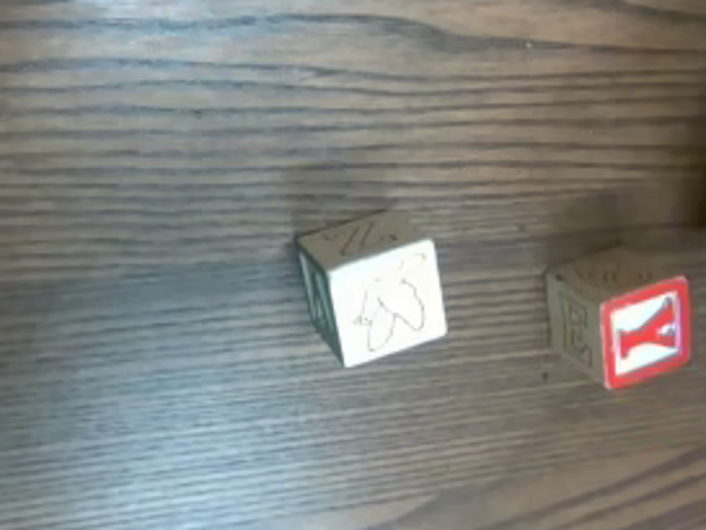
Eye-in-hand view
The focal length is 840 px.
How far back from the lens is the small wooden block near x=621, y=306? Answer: About 9.6 inches.
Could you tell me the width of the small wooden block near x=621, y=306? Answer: About 1.6 inches.
